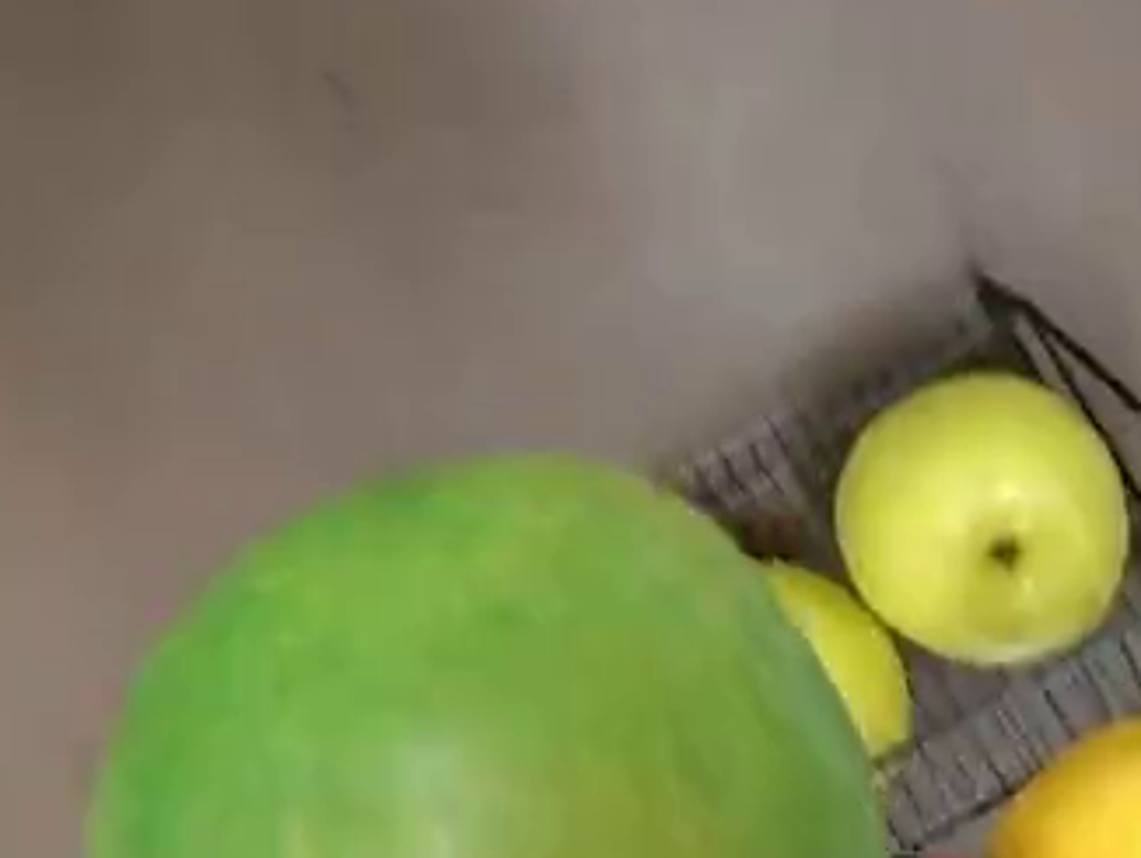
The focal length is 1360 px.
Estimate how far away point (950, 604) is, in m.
0.512
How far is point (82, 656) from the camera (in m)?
0.618
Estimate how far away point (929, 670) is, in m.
0.607
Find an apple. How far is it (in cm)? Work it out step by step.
Position in the image: (824, 597)
Edges: (801, 567), (905, 738)
Span in the image = √((905 − 801)² + (738 − 567)²) = 200 px
True span ≈ 7.9 cm
Distance = focal length × true span ÷ span in the image = 1360 × 7.9 ÷ 200 = 53.7 cm
